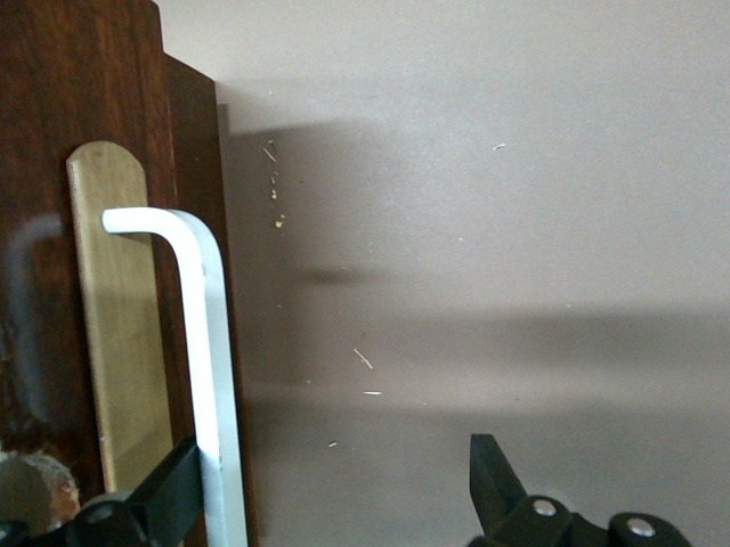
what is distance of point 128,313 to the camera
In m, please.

about 0.155 m

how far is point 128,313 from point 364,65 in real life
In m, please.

about 0.193 m

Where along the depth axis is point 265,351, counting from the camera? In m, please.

about 0.299 m

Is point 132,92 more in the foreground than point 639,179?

yes

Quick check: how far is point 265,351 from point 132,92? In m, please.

about 0.182 m

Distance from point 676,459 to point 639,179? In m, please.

about 0.157 m

